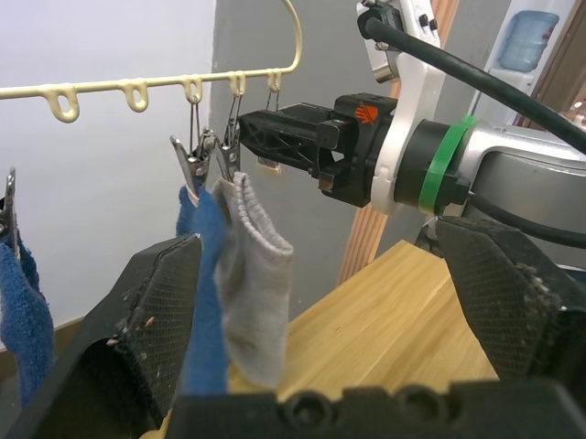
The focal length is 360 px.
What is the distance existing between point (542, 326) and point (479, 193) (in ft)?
0.408

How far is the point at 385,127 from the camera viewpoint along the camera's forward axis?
19.2 cm

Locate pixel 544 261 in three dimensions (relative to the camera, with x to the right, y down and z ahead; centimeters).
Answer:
(5.1, 0.9, 7.1)

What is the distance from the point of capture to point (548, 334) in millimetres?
62

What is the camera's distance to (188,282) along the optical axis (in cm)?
9.5

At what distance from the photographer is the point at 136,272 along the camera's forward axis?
0.251 feet

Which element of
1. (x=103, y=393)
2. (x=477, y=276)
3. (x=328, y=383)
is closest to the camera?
(x=103, y=393)

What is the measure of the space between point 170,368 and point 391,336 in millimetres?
388

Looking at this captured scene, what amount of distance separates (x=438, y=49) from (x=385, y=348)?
34.5 centimetres

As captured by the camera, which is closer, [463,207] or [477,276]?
[477,276]

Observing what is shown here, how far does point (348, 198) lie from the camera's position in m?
0.214

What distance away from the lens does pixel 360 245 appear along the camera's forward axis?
0.523 meters

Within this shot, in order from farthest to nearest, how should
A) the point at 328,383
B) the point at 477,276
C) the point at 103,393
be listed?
1. the point at 328,383
2. the point at 477,276
3. the point at 103,393

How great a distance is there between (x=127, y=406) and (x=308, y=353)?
1.103 feet

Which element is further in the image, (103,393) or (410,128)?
(410,128)

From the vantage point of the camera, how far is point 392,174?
187 mm

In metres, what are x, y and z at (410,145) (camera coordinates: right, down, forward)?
(0.060, -0.036, 0.184)

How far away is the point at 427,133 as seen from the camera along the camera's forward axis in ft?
0.604

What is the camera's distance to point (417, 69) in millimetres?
173

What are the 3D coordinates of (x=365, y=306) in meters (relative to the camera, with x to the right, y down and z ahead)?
(0.092, 0.115, 0.457)

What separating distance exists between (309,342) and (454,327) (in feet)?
0.644

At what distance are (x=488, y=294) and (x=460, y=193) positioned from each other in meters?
0.110

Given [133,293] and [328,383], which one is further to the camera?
[328,383]
